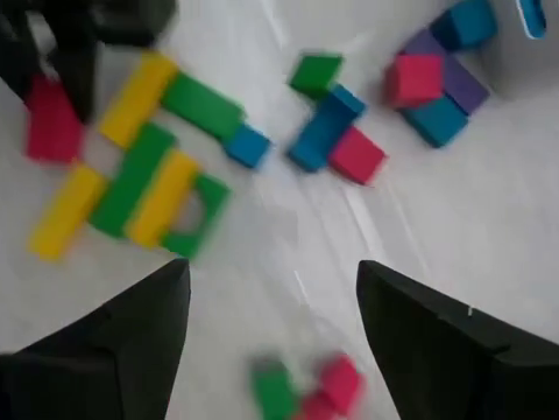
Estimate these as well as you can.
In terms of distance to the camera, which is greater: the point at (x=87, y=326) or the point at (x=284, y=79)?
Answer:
The point at (x=284, y=79)
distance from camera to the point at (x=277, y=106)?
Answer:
11.9 in
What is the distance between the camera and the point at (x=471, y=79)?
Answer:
11.9 in
